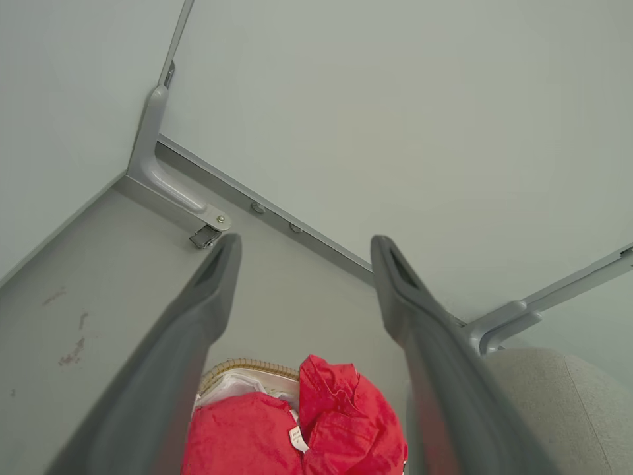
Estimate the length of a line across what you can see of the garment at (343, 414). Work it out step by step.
True size ≈ 13.5 cm
Edge pixels: (299, 414), (395, 414)
Apparent size = 395 − 299 = 96 px
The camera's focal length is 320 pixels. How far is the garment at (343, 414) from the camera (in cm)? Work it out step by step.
Depth = focal length × true size ÷ apparent size = 320 × 13.5 ÷ 96 = 45.0 cm
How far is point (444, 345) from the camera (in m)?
0.070
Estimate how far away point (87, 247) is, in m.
0.533
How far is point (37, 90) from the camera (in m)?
0.258
